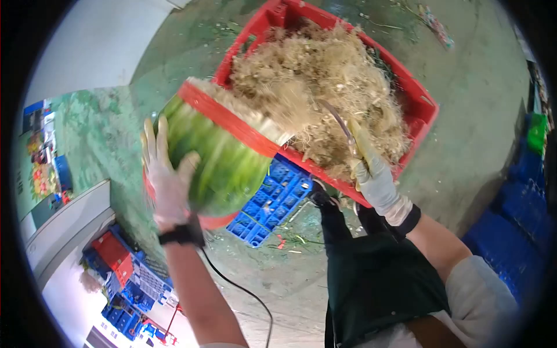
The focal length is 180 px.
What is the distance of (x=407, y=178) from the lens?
2.586ft

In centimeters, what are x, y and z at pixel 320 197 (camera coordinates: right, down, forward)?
(14.4, 10.2, 80.6)

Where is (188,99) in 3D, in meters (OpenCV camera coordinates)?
(-0.175, -0.131, 0.255)

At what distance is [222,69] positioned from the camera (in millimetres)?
422

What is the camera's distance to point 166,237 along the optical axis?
0.731 feet

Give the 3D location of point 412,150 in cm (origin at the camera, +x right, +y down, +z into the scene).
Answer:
(38.0, -7.5, 44.9)

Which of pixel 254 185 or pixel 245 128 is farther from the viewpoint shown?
pixel 254 185

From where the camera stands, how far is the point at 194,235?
0.267 m

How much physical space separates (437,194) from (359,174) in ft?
3.027

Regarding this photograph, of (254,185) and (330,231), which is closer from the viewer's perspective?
(254,185)

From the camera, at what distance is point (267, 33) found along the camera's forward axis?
1.494 feet

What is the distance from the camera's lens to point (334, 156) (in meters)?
0.531

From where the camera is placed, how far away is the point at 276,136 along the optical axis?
0.329 m

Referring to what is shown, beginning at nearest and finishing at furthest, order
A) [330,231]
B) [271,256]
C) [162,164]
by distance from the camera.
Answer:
[162,164] < [330,231] < [271,256]

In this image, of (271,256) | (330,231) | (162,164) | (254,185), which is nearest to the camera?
(162,164)

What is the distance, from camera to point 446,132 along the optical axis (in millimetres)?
709

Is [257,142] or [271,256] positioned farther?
[271,256]

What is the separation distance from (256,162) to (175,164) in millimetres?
144

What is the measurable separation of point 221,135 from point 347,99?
0.305 meters

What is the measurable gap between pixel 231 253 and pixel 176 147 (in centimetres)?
103.1

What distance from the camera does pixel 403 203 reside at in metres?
0.263

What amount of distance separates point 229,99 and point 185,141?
0.105m

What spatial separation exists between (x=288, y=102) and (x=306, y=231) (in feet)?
2.673
